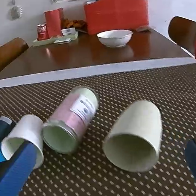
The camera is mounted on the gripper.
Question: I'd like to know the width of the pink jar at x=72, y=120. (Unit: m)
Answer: 0.06m.

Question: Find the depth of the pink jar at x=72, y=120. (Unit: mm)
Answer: 300mm.

